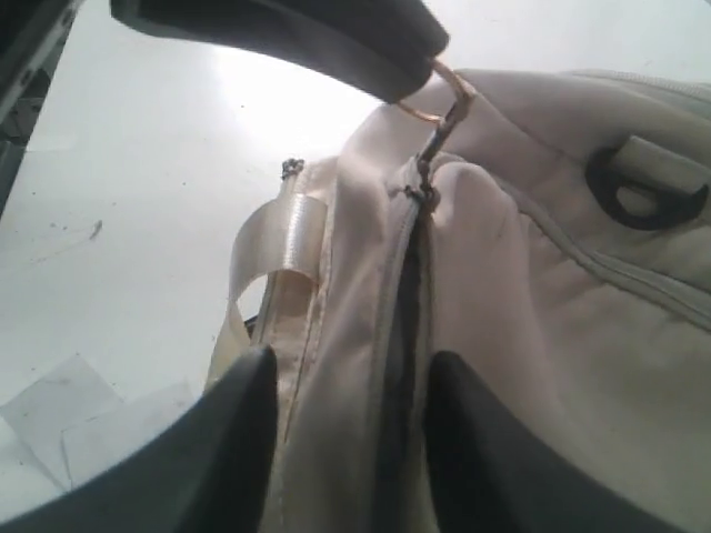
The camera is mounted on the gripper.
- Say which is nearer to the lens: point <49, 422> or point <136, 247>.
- That would be point <49, 422>.
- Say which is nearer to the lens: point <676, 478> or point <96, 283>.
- That would be point <676, 478>.
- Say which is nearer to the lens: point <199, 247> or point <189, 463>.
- That would be point <189, 463>.
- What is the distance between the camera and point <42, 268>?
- 35.8 cm from the camera.
